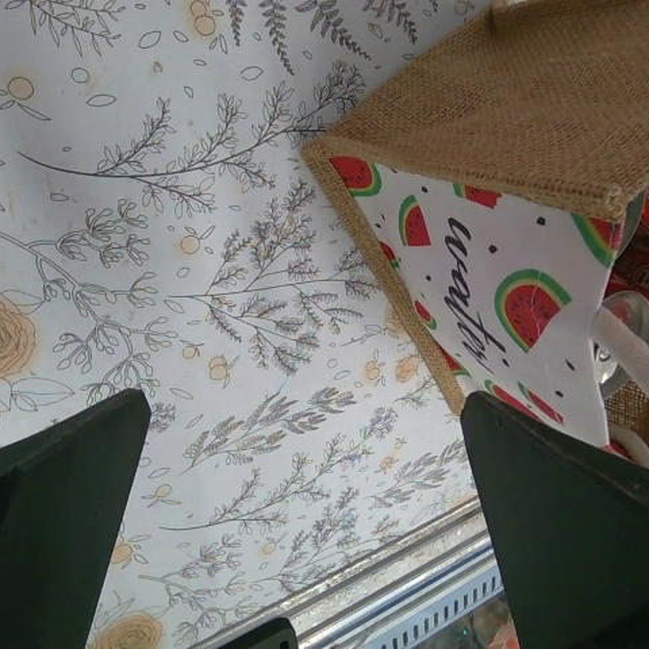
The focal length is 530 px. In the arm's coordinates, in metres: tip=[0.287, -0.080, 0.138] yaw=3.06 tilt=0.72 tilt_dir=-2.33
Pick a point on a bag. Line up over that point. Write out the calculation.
Bag: at (482, 179)
Where the gripper would land: (180, 293)
Offset right in the picture ≈ 0.080 m
Offset up in the picture ≈ 0.057 m
Picture right, in the arm's axes = (cos(yaw), sin(yaw)) = (cos(3.06), sin(3.06)) = (-0.997, 0.082)
Picture up, in the arm's axes = (-sin(yaw), cos(yaw)) = (-0.082, -0.997)
Move = offset right · picture right + offset up · picture up = 0.080 · (-0.997, 0.082) + 0.057 · (-0.082, -0.997) = (-0.084, -0.050) m
Target = tip + move = (0.287, -0.080) + (-0.084, -0.050) = (0.203, -0.130) m
Length of the move = √((-0.084)² + (-0.050)²) = 0.098 m
Lined up already (within 0.02 m)? 0.098 ≥ 0.02, so no
